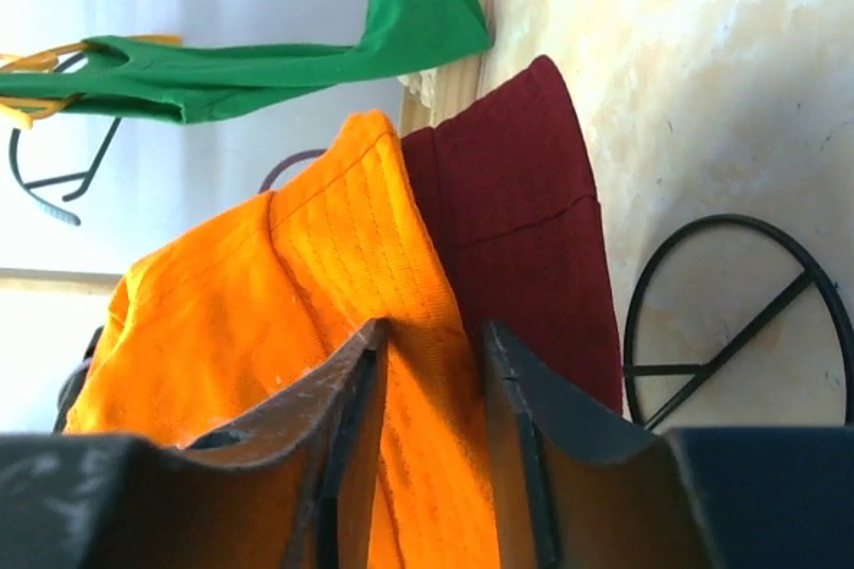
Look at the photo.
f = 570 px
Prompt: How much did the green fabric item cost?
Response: Can't tell from the photo

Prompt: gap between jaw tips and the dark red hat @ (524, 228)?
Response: About 0.035 m.

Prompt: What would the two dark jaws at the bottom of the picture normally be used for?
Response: Gripping and holding things

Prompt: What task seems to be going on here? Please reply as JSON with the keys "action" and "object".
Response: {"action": "gripping", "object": "orange fabric item"}

